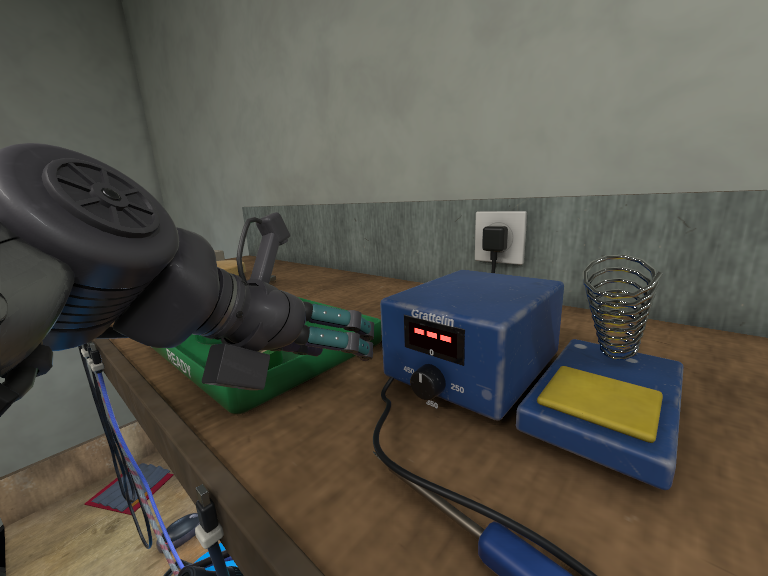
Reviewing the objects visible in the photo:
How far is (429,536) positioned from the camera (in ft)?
0.583

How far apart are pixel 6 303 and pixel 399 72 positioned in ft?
2.471

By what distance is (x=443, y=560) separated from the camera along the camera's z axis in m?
0.166

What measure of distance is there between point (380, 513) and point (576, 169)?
1.777 ft

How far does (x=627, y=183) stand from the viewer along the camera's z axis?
1.584 feet

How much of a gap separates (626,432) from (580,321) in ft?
0.934

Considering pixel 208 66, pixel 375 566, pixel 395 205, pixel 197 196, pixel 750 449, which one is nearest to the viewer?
pixel 375 566

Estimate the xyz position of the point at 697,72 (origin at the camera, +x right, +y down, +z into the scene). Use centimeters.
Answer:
(38.4, -26.4, 41.4)

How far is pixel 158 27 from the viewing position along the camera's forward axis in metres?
1.371

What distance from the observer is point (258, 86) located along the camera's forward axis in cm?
101.3

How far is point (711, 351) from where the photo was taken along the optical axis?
14.06 inches

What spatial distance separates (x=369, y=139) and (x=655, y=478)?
30.02 inches

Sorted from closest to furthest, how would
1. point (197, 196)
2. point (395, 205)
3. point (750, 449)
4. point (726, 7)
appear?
point (750, 449) < point (726, 7) < point (395, 205) < point (197, 196)

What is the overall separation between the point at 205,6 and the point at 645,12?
1.274 m

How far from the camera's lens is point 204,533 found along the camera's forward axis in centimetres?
19.9

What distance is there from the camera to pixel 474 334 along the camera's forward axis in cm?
24.1

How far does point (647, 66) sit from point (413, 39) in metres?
0.402

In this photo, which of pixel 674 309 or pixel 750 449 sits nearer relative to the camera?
pixel 750 449

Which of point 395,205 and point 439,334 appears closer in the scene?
point 439,334

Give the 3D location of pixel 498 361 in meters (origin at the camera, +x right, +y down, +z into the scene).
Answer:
(0.079, 0.051, 0.234)

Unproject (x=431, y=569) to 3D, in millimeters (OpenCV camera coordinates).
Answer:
(23, 135, 162)

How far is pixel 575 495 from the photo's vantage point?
0.197 meters

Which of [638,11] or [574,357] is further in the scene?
[638,11]
